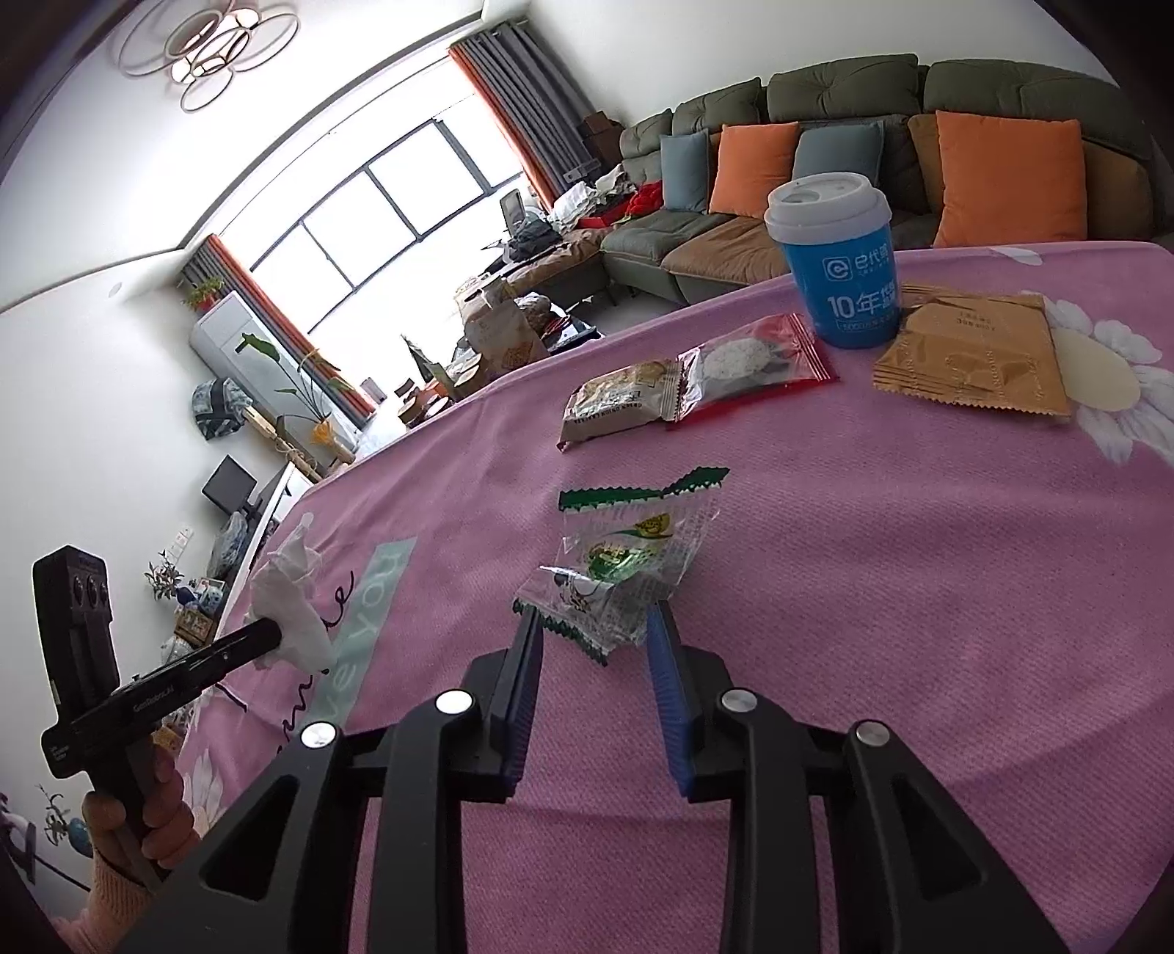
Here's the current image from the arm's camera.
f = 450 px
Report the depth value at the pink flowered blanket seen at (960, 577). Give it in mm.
Close to 95 millimeters.

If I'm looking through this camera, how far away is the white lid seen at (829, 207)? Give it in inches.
It's 5.0 inches away.

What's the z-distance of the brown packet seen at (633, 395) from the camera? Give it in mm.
The brown packet seen at (633, 395) sits about 208 millimeters away.

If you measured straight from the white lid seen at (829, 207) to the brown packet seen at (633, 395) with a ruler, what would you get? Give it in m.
Somewhere around 0.126 meters.

